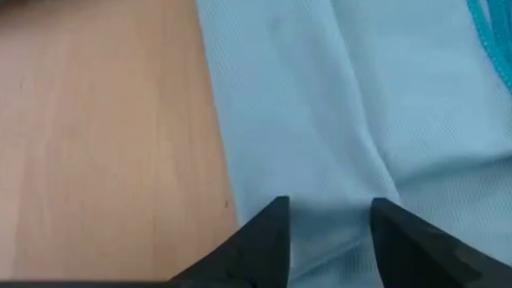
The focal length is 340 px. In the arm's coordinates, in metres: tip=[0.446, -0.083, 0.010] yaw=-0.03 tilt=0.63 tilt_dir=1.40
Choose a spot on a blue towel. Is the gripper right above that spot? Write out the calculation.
Blue towel: at (378, 105)
Spot straight below the gripper: (325, 221)
Error right in the picture ≈ 0.022 m
Error up in the picture ≈ 0.043 m
Picture right, in the arm's axes = (cos(yaw), sin(yaw)) = (cos(-0.03), sin(-0.03)) = (1.000, -0.030)
Picture up, in the arm's axes = (-sin(yaw), cos(yaw)) = (0.030, 1.000)
Move = error right × picture right + error up × picture up = 0.022 × (1.000, -0.030) + 0.043 × (0.030, 1.000) = (0.023, 0.042) m
Goal = tip + move = (0.446, -0.083) + (0.023, 0.042) = (0.469, -0.041) m
Length of the move = √(0.023² + 0.042²) = 0.048 m
Lined up (within 0.02 m)? 0.048 ≥ 0.02, so no
